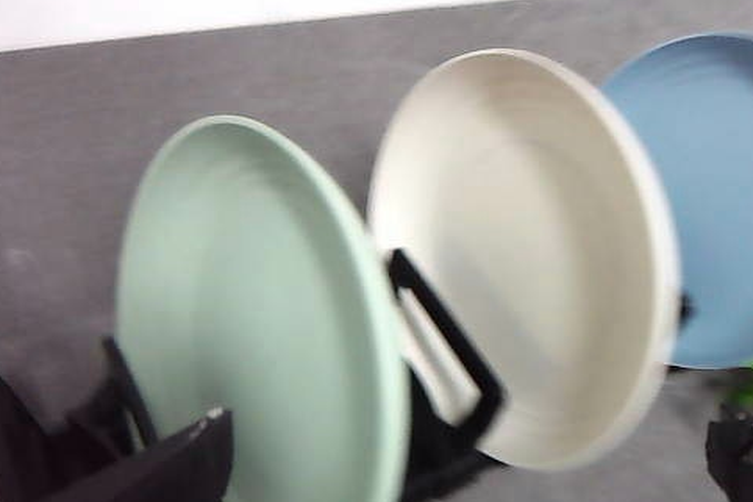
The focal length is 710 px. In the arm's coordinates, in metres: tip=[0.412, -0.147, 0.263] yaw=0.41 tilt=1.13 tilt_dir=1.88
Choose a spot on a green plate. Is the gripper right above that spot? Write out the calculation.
Green plate: at (256, 305)
Spot straight below the gripper: below the image
Error right in the image ≈ -0.070 m
Error up in the image ≈ 0.137 m
Image right, in the arm's axes = (cos(yaw), sin(yaw)) = (cos(0.41), sin(0.41)) = (0.917, 0.399)
Image up, in the arm's axes = (-sin(yaw), cos(yaw)) = (-0.399, 0.917)
Move = error right × image right + error up × image up = -0.070 × (0.917, 0.399) + 0.137 × (-0.399, 0.917) = (-0.119, 0.098) m
Goal = tip + move = (0.412, -0.147) + (-0.119, 0.098) = (0.293, -0.049) m
Distance to move = √((-0.119)² + 0.098²) = 0.154 m
Lined up (within 0.02 m)? 0.154 ≥ 0.02, so no
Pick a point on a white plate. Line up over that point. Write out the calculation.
White plate: at (517, 188)
Spot straight below the gripper: below the image
Error right in the image ≈ 0.045 m
Error up in the image ≈ 0.217 m
Image right, in the arm's axes = (cos(yaw), sin(yaw)) = (cos(0.41), sin(0.41)) = (0.917, 0.399)
Image up, in the arm's axes = (-sin(yaw), cos(yaw)) = (-0.399, 0.917)
Move = error right × image right + error up × image up = 0.045 × (0.917, 0.399) + 0.217 × (-0.399, 0.917) = (-0.045, 0.217) m
Goal = tip + move = (0.412, -0.147) + (-0.045, 0.217) = (0.367, 0.070) m
Distance to move = √((-0.045)² + 0.217²) = 0.222 m
Lined up before moving (within 0.02 m)? 0.222 ≥ 0.02, so no
